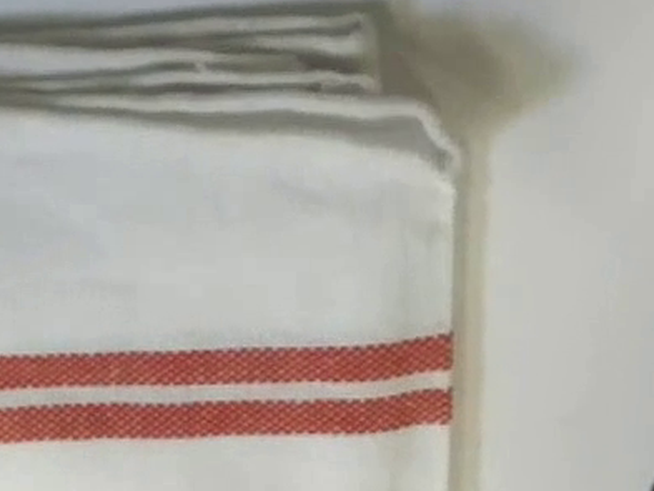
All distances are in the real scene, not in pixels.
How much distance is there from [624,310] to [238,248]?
0.097 metres

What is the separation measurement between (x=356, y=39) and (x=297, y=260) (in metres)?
0.053

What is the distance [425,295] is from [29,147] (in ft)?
0.337

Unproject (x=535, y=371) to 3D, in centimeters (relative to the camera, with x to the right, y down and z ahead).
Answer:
(5.1, 3.3, 32.5)

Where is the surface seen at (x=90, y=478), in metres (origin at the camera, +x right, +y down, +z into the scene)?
(-0.061, 0.061, 0.313)

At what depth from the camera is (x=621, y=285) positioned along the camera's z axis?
321mm

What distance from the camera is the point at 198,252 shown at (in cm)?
29.8

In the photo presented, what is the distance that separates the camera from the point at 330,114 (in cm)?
29.3

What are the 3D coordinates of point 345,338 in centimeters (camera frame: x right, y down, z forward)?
(0.4, 2.3, 30.9)

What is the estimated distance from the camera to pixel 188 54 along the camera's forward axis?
0.933 ft

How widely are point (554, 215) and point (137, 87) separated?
0.105m

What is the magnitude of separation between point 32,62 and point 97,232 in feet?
0.141

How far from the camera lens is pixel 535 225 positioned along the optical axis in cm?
31.3

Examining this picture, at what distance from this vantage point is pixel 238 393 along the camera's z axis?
0.310 metres

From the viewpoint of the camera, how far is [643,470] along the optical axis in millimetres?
340

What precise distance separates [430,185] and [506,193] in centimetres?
2.1

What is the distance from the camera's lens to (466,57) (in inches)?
11.72

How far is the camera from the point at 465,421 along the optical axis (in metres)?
0.326
